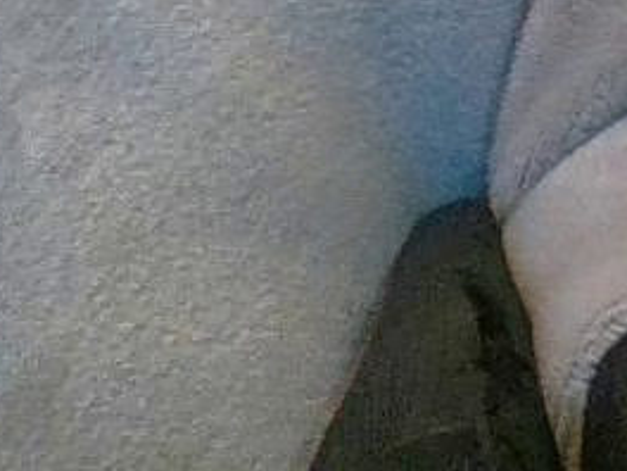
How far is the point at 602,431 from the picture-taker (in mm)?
65

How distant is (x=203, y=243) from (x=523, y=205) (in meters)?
0.030

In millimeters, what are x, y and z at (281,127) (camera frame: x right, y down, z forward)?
(-3, -10, 90)

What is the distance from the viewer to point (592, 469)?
0.065m

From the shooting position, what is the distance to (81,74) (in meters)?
0.086

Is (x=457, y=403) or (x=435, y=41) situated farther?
(x=435, y=41)

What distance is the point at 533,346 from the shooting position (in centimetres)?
7.4

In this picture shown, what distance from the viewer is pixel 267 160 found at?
8.9 cm

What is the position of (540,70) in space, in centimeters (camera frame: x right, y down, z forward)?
(2.2, -1.6, 9.1)

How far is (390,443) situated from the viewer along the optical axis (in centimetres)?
6.7

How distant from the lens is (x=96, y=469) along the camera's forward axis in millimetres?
79

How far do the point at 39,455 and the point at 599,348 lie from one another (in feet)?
0.143

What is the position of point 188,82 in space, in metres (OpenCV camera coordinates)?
(-0.011, -0.014, 0.087)

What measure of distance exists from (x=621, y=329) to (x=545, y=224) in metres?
0.018

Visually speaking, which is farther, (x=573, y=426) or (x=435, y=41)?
(x=435, y=41)

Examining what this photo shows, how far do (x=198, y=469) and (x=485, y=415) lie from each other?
2.7cm

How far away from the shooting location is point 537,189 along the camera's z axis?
3.53 inches

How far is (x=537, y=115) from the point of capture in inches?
3.58

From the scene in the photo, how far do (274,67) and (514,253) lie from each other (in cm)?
2.8
